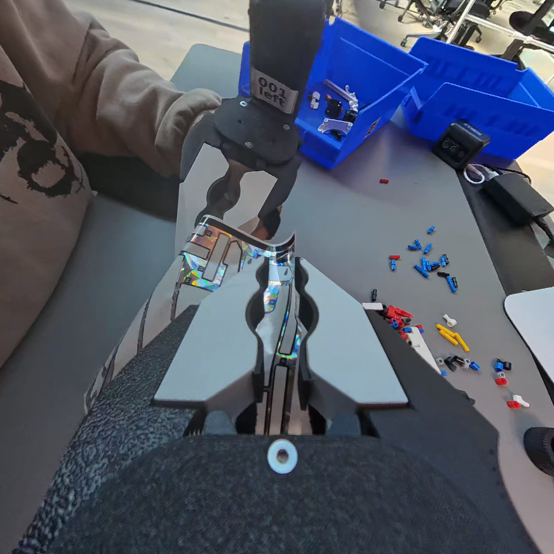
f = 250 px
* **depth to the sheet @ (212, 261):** 5.7 inches
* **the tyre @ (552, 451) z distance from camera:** 9.8 inches
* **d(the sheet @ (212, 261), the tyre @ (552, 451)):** 15.4 inches
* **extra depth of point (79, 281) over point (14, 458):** 3.0 inches
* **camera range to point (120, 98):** 11.4 inches
